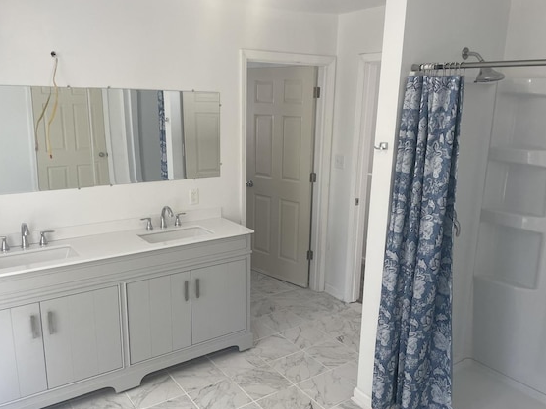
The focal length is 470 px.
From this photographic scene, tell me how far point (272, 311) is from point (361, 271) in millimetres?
1098

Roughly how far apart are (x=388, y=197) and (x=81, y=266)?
1.65 meters

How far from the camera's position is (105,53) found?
2.90 meters

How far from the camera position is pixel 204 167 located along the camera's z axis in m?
3.44

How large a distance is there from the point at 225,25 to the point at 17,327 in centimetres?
232

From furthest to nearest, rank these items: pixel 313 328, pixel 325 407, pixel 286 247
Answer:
pixel 286 247
pixel 313 328
pixel 325 407

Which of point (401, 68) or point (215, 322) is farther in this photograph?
point (215, 322)

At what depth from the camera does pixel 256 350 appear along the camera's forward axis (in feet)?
10.8

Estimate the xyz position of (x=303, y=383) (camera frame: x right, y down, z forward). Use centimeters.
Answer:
(19, 111, 292)

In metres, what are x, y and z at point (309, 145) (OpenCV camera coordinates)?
(0.32, -0.51, 4.05)

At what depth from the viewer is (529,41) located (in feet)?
8.79

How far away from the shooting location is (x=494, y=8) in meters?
2.63

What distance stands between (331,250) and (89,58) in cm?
247

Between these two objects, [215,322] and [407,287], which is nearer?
[407,287]

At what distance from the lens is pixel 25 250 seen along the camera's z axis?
2.70 m

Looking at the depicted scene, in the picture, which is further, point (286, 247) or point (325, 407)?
point (286, 247)

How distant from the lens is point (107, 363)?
270 centimetres

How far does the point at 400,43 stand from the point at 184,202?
6.08ft

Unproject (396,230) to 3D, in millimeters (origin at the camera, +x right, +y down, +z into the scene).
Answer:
(603, 130, 2299)

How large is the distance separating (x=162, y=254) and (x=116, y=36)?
137cm

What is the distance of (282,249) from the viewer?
4489 mm

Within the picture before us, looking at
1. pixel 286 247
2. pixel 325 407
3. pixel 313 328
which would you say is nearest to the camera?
pixel 325 407

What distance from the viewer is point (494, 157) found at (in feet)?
9.40
